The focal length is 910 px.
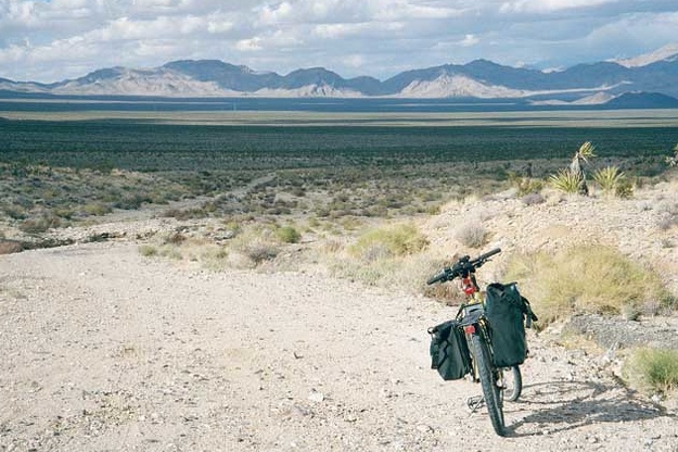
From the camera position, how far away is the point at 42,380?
32.0 ft

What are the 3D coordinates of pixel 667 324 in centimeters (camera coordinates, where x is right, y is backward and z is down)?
(445, -1227, 133)

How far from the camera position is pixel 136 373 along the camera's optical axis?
1003 cm

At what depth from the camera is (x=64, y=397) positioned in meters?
8.99

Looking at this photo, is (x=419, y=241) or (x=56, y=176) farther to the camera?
(x=56, y=176)

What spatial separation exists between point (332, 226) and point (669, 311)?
20.0 metres

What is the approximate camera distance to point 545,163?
6584 centimetres

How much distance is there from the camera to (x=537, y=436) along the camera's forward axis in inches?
306

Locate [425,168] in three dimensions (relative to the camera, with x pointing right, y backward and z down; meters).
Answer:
(6.00, -62.67, -3.94)

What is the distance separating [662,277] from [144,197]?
3396 cm

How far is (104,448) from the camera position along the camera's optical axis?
24.4 feet

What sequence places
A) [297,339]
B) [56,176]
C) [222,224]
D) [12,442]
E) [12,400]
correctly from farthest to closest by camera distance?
1. [56,176]
2. [222,224]
3. [297,339]
4. [12,400]
5. [12,442]

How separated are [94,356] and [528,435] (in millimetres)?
5546

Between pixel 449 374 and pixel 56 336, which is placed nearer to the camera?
pixel 449 374

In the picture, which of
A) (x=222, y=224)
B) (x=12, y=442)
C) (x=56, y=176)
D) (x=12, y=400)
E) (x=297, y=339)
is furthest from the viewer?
(x=56, y=176)

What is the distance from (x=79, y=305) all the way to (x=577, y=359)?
8.24 meters

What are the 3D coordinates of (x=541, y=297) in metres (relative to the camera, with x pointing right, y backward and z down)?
(2.95, -13.16, 1.03)

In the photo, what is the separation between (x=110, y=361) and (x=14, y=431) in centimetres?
284

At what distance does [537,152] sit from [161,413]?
72.8m

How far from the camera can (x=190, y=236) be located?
28230mm

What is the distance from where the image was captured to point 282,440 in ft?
25.4

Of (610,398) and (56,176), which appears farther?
(56,176)

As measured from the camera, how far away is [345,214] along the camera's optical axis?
37.7 meters
